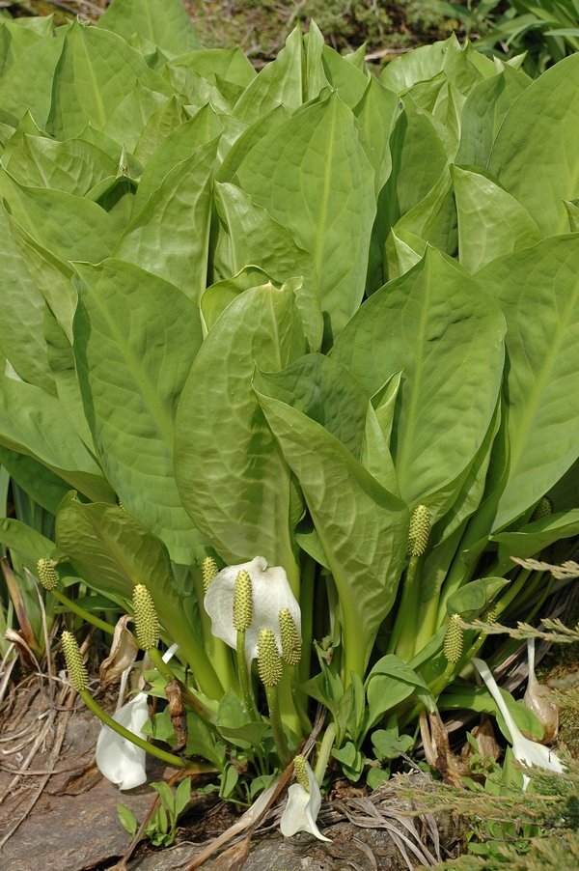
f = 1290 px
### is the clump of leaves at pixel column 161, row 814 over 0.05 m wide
Yes.

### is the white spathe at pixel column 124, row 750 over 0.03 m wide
Yes.

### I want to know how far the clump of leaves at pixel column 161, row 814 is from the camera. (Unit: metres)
1.70 m.

